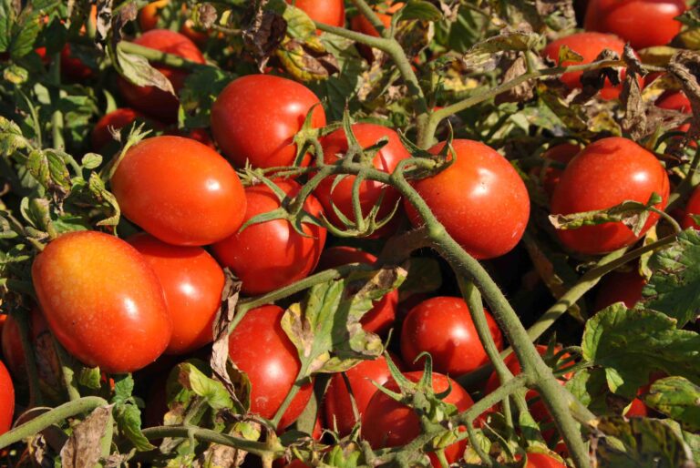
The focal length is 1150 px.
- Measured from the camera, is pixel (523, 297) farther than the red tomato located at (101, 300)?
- Yes.
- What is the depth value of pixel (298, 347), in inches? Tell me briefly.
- Roughly 21.1 inches from the viewpoint.
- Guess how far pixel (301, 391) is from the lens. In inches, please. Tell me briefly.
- Looks like 21.0 inches.
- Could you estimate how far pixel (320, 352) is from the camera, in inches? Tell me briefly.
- 21.2 inches.
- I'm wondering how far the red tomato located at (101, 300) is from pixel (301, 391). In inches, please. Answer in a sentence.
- It comes to 4.2 inches.
